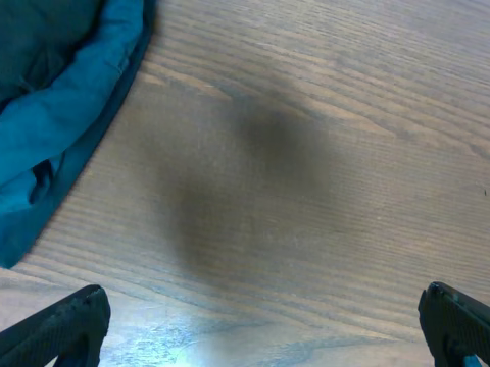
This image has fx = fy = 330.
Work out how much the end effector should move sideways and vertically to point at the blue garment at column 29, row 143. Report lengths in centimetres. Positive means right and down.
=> (-14.9, -0.4)
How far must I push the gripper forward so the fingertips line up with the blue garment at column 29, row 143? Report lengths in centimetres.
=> 12.7
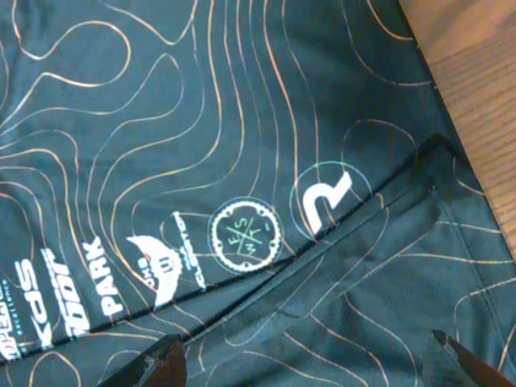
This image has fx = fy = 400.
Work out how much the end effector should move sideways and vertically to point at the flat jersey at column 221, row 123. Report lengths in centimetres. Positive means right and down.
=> (-4.7, -2.6)
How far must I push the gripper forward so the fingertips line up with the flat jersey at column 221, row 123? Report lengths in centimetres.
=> 15.9
